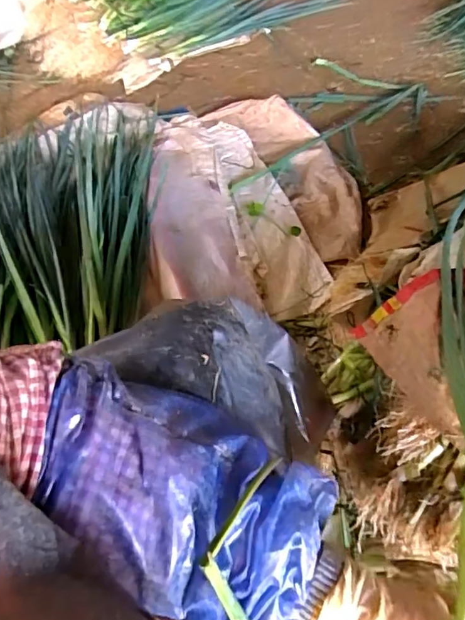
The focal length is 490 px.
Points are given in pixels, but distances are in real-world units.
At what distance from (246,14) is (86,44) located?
0.47m

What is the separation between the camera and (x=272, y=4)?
1360 millimetres

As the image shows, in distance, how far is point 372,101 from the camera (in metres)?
1.12

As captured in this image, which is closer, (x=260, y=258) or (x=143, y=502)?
(x=143, y=502)

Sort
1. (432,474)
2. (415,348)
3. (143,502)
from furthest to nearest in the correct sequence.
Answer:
(415,348) → (432,474) → (143,502)

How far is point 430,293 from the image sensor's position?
1.956 ft

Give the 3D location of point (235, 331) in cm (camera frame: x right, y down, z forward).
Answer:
(0.2, 1.7, 42.2)

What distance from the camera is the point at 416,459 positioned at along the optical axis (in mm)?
523

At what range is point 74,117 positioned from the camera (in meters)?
1.15

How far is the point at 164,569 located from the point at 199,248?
66.3 centimetres

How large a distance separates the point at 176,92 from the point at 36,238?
593 millimetres

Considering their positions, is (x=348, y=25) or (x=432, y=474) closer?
(x=432, y=474)

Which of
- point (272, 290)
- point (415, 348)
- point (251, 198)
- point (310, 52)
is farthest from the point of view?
point (310, 52)

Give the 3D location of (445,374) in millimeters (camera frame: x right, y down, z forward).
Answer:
(233, 68, 546)

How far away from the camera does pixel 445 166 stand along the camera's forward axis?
0.95m

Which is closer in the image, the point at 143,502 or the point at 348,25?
the point at 143,502

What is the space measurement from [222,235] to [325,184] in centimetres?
25.4

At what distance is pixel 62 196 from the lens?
1.00 m

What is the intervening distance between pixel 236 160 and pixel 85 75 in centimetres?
56.2

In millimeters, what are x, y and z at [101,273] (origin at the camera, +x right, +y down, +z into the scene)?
(-233, -66, 870)

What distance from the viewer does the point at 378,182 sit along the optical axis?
988 mm

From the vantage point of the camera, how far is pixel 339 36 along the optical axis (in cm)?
127.0

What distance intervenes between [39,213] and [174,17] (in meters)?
0.82
